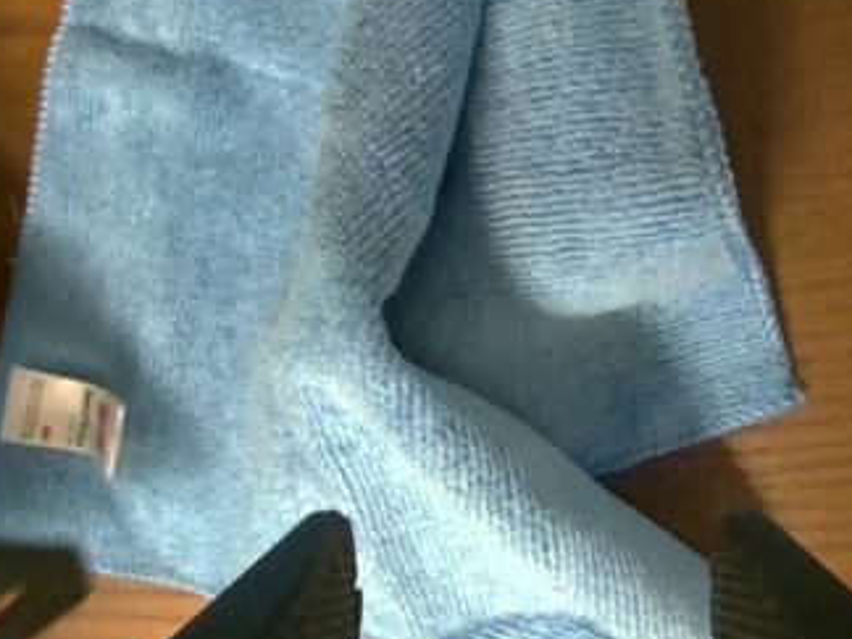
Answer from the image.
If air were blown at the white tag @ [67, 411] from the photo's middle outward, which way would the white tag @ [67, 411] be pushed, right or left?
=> left
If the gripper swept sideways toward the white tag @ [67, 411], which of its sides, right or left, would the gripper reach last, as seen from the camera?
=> left
